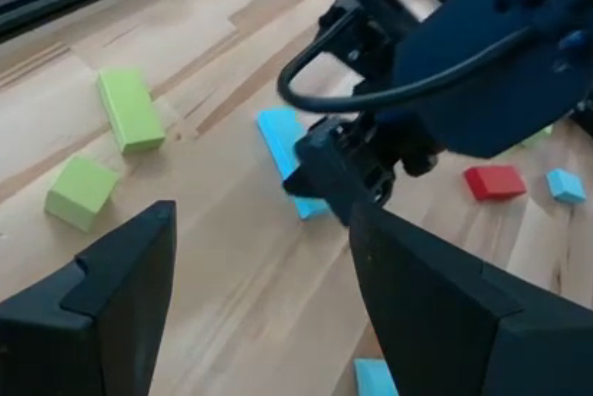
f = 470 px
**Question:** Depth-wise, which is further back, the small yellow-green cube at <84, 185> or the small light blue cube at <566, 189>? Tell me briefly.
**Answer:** Looks like the small light blue cube.

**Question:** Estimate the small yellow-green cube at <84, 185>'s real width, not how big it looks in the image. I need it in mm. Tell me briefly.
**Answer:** Best guess: 29 millimetres.

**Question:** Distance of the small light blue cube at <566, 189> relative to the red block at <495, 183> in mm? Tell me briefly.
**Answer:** roughly 112 millimetres

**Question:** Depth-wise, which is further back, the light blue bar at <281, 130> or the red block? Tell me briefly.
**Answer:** My answer is the red block.

